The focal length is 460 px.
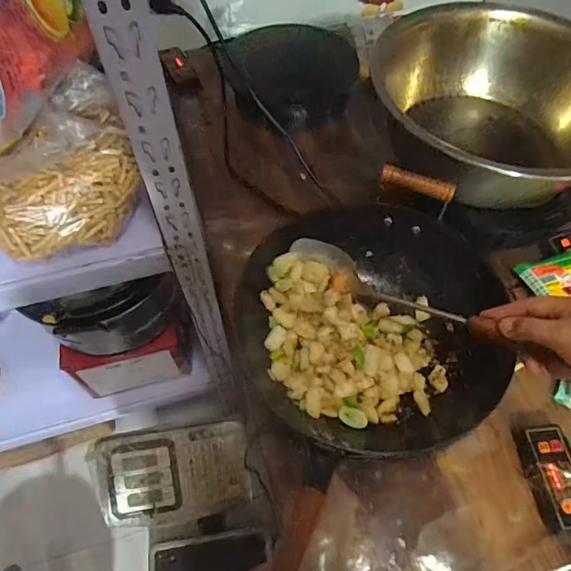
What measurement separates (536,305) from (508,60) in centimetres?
56.4

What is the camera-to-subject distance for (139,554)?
119.4cm

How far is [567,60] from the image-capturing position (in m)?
0.79

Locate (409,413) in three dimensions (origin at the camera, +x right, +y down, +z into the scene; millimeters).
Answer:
(152, 157, 564)

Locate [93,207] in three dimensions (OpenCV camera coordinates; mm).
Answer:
(-247, -100, 593)

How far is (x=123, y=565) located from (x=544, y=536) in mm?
1064

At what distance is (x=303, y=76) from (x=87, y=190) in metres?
0.61

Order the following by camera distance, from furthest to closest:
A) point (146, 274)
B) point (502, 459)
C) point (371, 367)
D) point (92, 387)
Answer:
point (92, 387), point (146, 274), point (502, 459), point (371, 367)

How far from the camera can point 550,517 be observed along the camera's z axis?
1.890 ft

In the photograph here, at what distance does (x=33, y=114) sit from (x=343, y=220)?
43.3 cm

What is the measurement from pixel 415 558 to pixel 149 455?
0.43 meters

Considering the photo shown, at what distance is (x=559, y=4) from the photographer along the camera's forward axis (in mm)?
1672

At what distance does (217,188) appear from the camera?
89.7cm

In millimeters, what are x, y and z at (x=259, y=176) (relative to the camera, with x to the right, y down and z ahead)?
(-51, -212, 893)

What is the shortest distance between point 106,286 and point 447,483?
631mm

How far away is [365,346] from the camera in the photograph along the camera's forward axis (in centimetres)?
57.5

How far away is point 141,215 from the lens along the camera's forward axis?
0.66 meters

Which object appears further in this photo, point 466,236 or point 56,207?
point 466,236

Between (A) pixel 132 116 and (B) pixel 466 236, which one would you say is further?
(B) pixel 466 236

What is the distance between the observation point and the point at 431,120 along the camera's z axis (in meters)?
0.91

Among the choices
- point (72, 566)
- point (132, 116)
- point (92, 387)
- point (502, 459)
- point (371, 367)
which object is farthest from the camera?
point (72, 566)

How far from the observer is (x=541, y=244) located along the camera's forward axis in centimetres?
78.8

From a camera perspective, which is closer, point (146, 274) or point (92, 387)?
point (146, 274)
